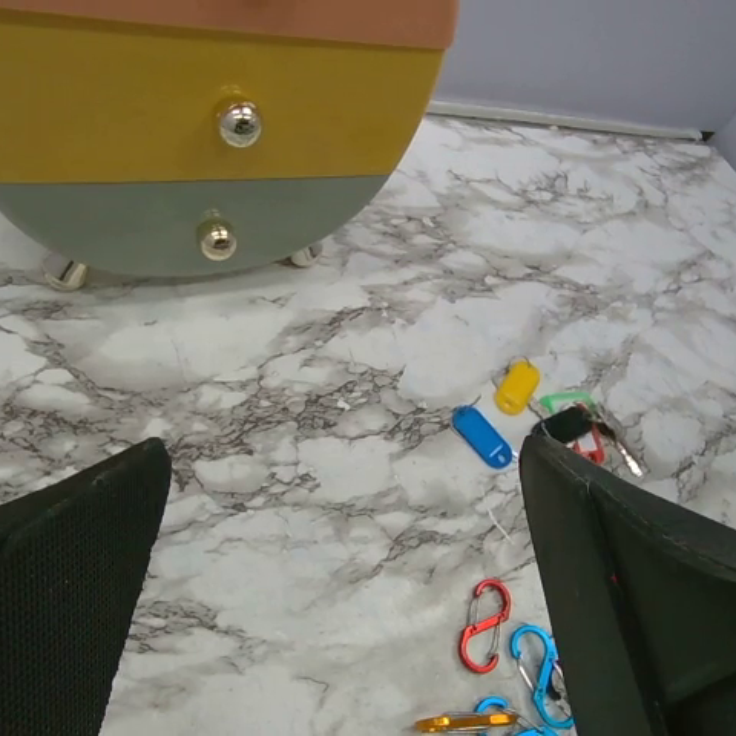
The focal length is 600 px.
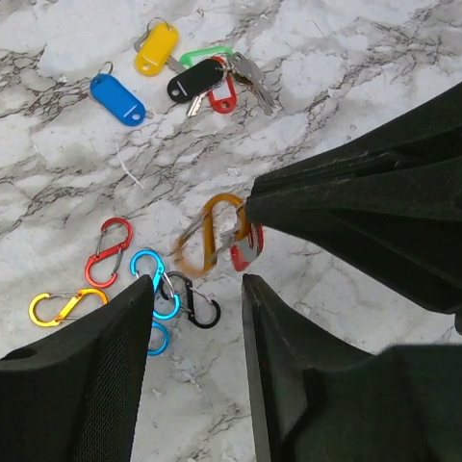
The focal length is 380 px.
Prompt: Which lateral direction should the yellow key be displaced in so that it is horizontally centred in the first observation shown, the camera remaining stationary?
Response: left

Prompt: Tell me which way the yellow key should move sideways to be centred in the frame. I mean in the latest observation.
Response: right

